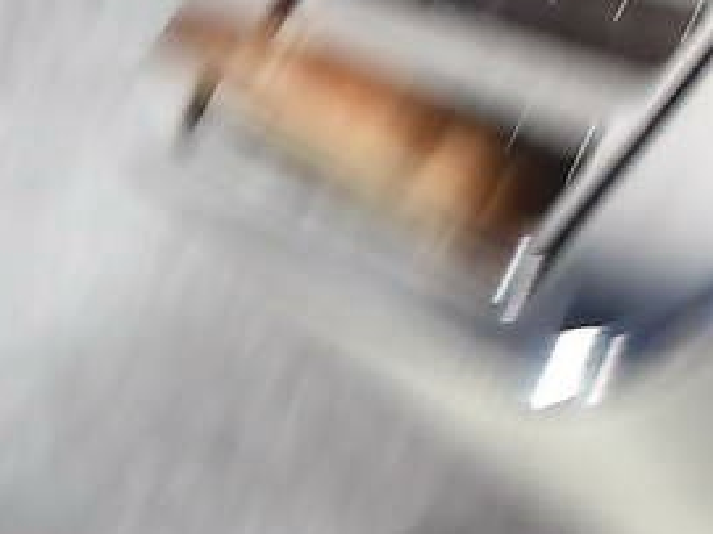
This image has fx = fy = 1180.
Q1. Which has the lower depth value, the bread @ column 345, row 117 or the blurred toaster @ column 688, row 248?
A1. The blurred toaster

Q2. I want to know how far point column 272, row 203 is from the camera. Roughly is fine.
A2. 36 cm

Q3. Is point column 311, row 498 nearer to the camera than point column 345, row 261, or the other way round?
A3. Point column 345, row 261

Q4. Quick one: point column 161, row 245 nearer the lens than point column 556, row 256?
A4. No

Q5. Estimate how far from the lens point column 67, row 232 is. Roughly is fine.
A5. 73 cm

